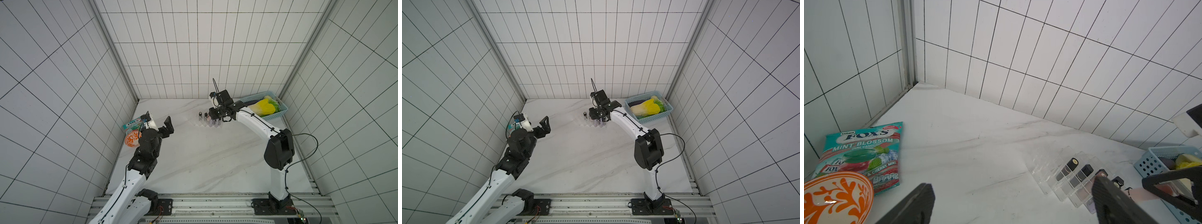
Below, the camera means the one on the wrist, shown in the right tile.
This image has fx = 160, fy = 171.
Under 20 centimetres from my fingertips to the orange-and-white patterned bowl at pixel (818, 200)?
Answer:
No
